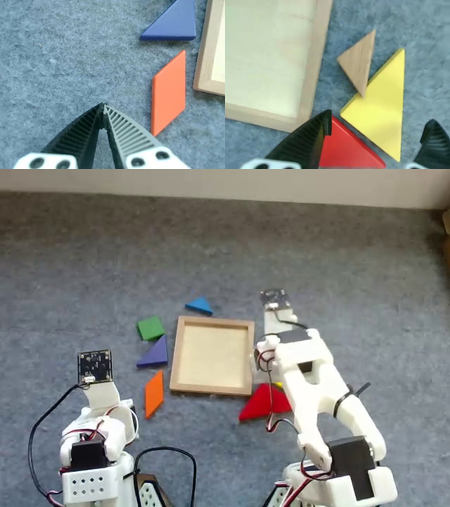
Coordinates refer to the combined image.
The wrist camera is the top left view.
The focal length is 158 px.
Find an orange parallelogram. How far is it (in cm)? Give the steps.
Pixel: (168, 93)
Endpoints: (151, 93), (185, 93)
Apparent span = 185 − 151 = 34 px
Physical span ≈ 2.6 cm
Distance from the camera = focal length × physical span / apparent span = 158 × 2.6 / 34 = 12.1 cm
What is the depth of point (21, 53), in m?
0.14
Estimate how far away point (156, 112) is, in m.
0.13
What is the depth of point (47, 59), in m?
0.14
